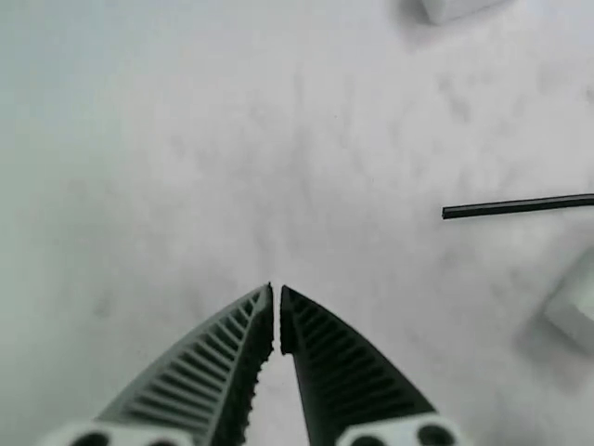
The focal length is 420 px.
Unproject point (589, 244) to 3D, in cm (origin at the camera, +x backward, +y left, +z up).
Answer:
(-16.9, -11.8, -0.8)

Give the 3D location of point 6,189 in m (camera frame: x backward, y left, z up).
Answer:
(-0.223, 0.154, 0.018)

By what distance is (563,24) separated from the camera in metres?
0.20

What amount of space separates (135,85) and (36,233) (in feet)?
0.30

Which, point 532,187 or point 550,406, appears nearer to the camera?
point 550,406

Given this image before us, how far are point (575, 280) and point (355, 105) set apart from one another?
0.12 m

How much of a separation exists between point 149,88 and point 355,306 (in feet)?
0.51

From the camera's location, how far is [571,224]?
17.3cm

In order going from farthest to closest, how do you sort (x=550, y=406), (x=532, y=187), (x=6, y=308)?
(x=6, y=308), (x=532, y=187), (x=550, y=406)

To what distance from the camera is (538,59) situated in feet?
0.63

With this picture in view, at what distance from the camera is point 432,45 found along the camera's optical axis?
203 mm

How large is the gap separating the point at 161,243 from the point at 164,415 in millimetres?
130

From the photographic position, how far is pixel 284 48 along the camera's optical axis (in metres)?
0.22

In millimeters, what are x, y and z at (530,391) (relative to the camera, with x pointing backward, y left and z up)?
(-158, -88, -63)

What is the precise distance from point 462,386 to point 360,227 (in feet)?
0.24

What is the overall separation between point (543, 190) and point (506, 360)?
0.238 ft

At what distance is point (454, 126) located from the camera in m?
0.19

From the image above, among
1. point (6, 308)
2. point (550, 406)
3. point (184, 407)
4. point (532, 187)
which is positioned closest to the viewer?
point (184, 407)

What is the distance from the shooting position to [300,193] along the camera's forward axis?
19.5 cm

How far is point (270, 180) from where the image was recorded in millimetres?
200

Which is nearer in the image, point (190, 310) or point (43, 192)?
point (190, 310)

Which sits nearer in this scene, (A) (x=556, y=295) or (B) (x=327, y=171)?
(A) (x=556, y=295)

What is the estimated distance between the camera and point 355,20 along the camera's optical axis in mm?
213
